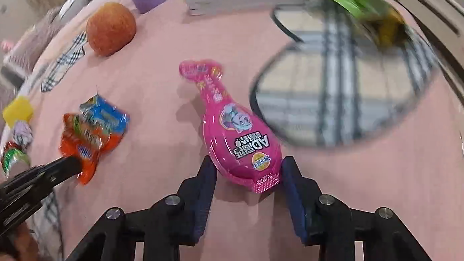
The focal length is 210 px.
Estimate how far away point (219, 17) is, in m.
0.23
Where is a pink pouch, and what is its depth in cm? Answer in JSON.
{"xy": [243, 149], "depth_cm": 11.1}
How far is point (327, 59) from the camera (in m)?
0.16
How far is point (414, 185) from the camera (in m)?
0.09
